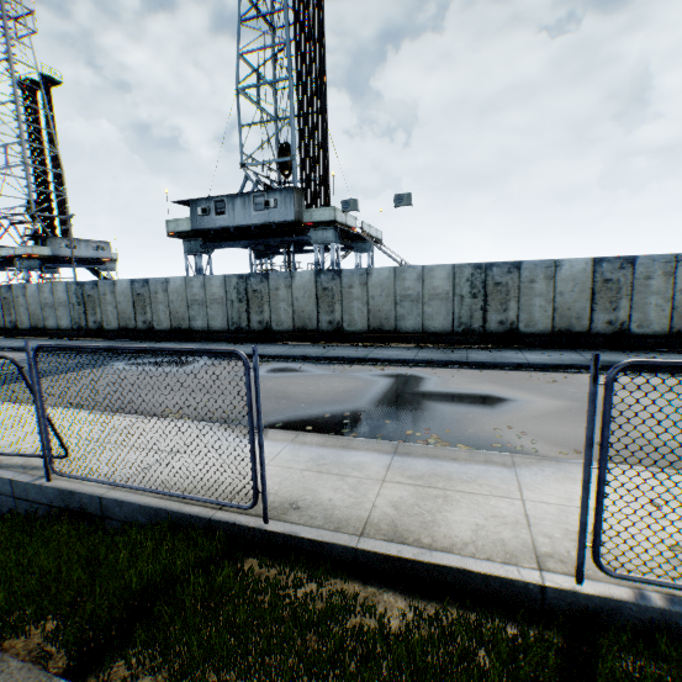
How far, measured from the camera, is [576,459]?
6.83 meters

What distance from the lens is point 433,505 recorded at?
517 cm

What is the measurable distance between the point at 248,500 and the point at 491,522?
3.12 meters

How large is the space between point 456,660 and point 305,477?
3.15 m

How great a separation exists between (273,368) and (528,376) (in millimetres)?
8557

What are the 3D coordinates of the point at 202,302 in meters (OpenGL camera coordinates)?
(-7.23, 1.99, -20.33)

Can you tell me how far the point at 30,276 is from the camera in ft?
122

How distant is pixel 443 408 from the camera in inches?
376

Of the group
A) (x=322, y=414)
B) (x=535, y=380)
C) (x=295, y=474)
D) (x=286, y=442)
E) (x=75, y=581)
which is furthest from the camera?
(x=535, y=380)

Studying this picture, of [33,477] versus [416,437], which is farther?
[416,437]

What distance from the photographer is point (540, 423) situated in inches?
334

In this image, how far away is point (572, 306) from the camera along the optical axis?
15.5 metres

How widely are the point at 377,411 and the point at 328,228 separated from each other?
15733 mm

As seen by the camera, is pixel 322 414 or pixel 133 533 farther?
pixel 322 414

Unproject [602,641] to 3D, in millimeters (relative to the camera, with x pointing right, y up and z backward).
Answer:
(2077, -2398, -3216)

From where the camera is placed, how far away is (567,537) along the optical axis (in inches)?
178

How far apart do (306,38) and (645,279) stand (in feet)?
78.9

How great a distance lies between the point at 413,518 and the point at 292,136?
1006 inches

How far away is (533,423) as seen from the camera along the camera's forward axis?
849cm

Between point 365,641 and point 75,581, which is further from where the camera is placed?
point 75,581

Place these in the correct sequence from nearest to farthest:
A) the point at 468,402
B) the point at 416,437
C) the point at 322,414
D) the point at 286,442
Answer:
the point at 286,442
the point at 416,437
the point at 322,414
the point at 468,402

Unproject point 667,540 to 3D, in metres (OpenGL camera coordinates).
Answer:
(3.55, -2.18, -4.44)

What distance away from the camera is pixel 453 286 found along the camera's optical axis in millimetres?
16594
